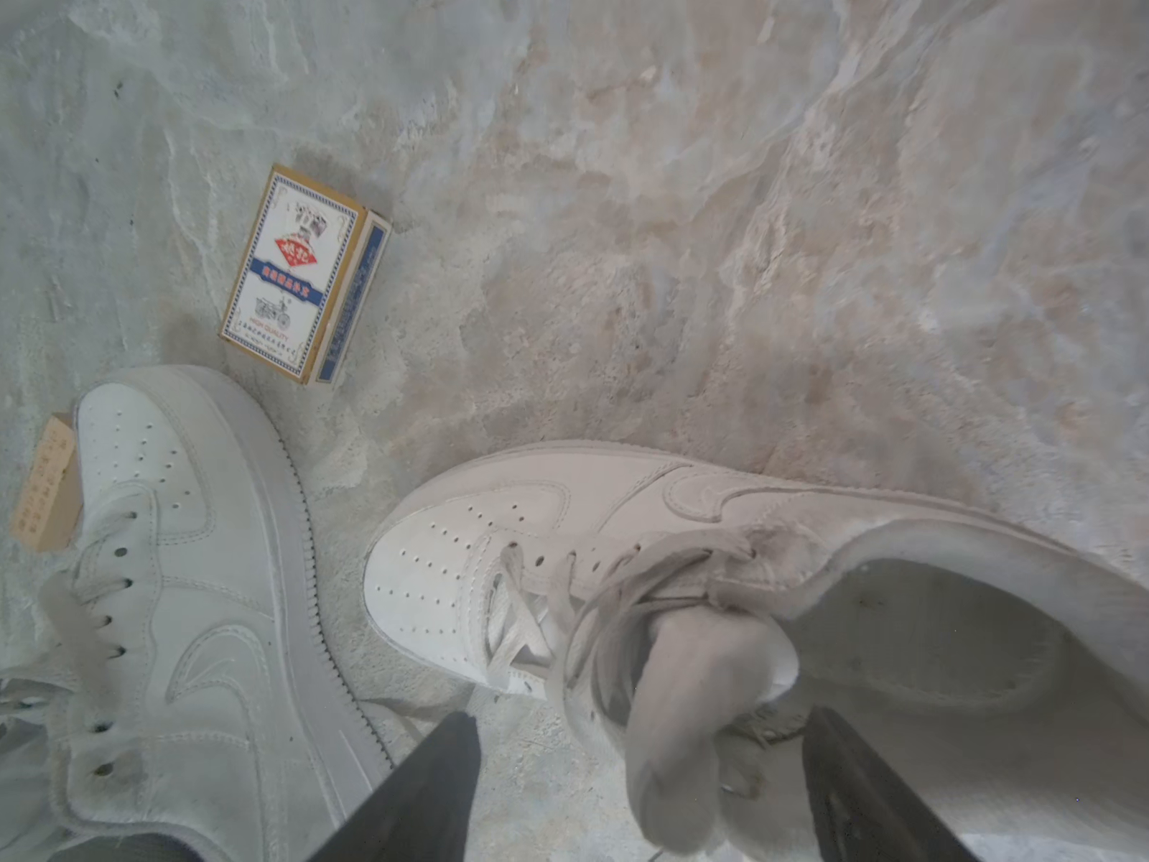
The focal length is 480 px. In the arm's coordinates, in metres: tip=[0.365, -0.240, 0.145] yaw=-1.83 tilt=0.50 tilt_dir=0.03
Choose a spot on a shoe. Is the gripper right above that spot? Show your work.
Shoe: at (603, 603)
Where the gripper would land: (643, 726)
Error right in the image ≈ -0.014 m
Error up in the image ≈ 0.016 m
Image right, in the arm's axes = (cos(yaw), sin(yaw)) = (cos(-1.83), sin(-1.83)) = (-0.256, -0.967)
Image up, in the arm's axes = (-sin(yaw), cos(yaw)) = (0.967, -0.256)
Move = error right * image right + error up * image up = -0.014 * (-0.256, -0.967) + 0.016 * (0.967, -0.256) = (0.019, 0.009) m
Goal = tip + move = (0.365, -0.240) + (0.019, 0.009) = (0.384, -0.231) m
Length of the move = sqrt(0.019^2 + 0.009^2) = 0.021 m
Lined up (within 0.02 m)? 0.021 >= 0.02, so no
